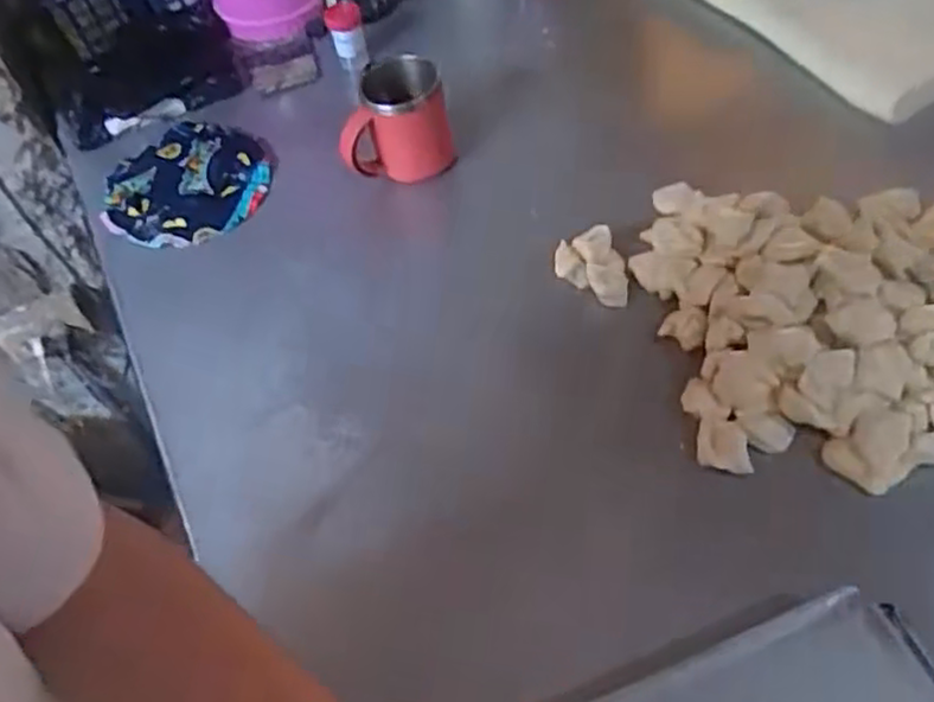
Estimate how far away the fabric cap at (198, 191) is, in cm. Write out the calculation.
Opposite edges: (106, 183), (272, 183)
Real span ≈ 18.4 cm
Apparent span = 272 - 106 = 166 px
Focal length ≈ 820 px
Depth = focal length × real span / apparent span = 820 × 18.4 / 166 = 90.9 cm
